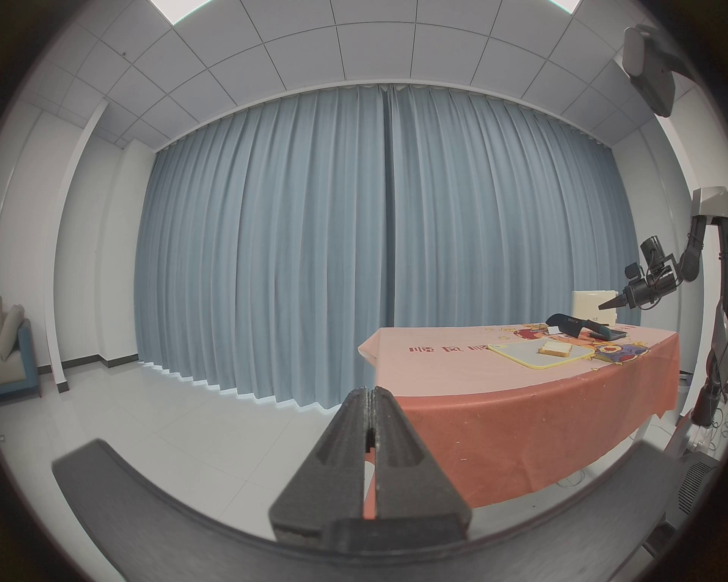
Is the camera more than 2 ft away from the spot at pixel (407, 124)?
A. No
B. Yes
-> B. Yes
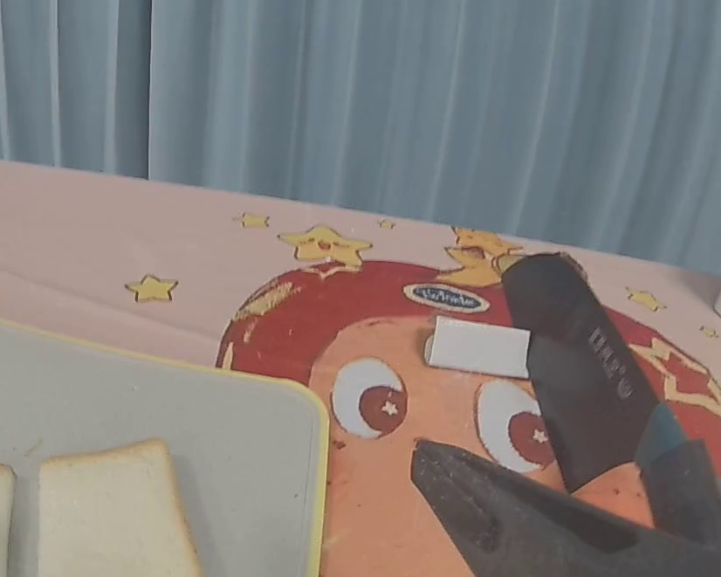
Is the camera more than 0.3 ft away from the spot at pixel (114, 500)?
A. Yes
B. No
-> A. Yes
